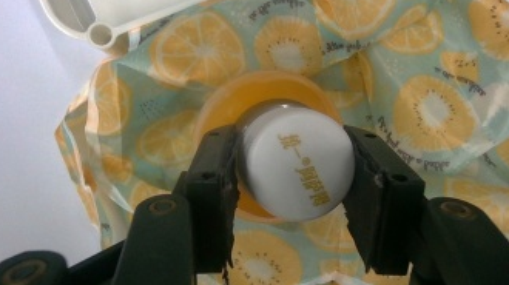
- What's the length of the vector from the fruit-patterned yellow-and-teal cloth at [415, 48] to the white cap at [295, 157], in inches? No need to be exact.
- Straight line: 6 inches.
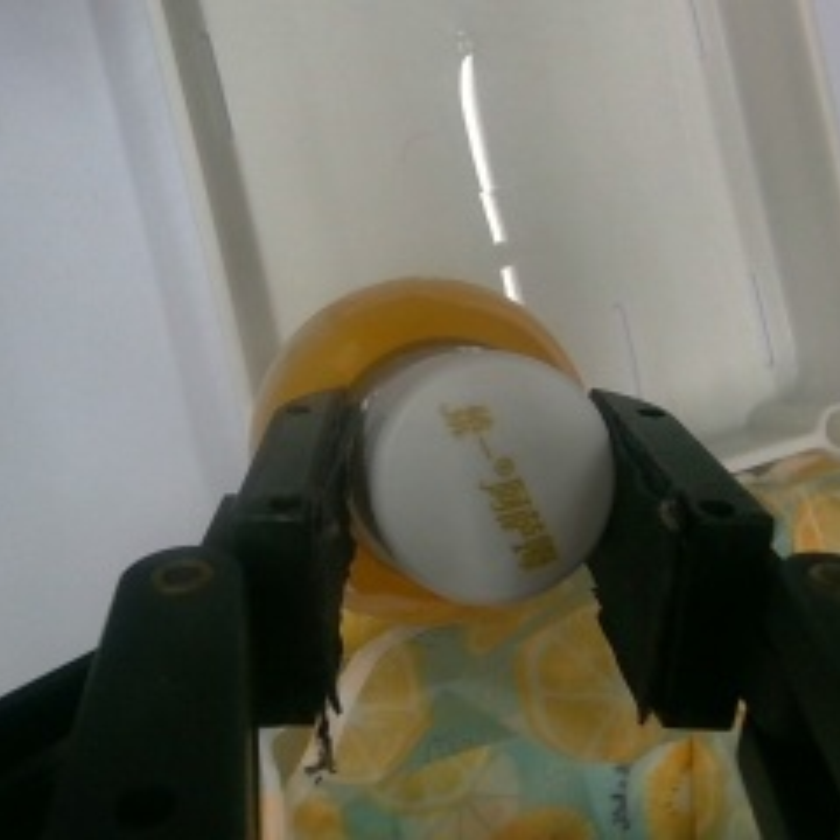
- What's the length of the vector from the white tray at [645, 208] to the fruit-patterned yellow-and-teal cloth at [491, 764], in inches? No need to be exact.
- Straight line: 8 inches.
